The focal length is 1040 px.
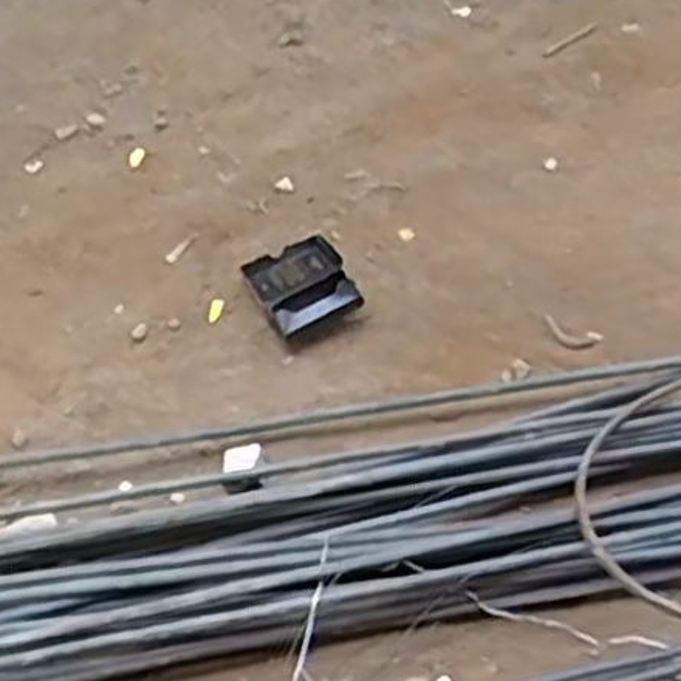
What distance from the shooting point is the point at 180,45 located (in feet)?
4.614

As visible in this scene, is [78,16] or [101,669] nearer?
[101,669]

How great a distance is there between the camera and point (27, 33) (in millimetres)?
1476

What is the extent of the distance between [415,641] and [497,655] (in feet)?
0.208

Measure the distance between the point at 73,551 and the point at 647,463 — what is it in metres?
0.472

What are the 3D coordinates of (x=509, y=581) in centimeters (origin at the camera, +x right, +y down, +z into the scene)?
(13.1, 18.2, 80.6)

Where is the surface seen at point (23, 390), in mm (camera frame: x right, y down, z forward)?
(-304, 46, 1049)

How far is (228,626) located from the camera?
2.655ft

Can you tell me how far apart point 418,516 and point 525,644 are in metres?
0.128

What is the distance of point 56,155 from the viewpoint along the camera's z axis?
1284mm

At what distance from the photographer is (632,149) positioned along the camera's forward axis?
114.5 centimetres

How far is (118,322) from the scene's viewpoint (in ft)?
3.609

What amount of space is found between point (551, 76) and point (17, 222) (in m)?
0.659

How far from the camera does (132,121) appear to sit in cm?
131.4

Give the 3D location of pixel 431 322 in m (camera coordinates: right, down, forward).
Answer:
(0.091, -0.019, 1.036)

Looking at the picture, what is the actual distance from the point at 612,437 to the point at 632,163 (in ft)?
1.307

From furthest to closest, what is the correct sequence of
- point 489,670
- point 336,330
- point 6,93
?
1. point 6,93
2. point 336,330
3. point 489,670

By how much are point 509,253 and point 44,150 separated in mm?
598

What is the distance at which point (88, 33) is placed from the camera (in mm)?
1457

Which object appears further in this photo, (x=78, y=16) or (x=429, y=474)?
(x=78, y=16)

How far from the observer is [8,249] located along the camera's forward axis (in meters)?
1.184

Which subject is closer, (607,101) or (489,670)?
(489,670)

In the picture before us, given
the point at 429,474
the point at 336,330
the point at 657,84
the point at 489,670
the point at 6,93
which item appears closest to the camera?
the point at 489,670
